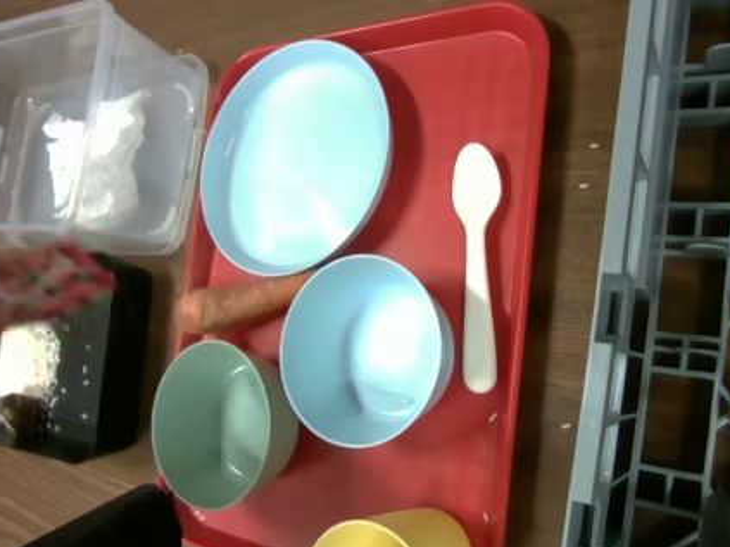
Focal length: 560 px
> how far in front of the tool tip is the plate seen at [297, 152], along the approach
38.3cm
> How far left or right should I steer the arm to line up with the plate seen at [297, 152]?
left: 11.3cm
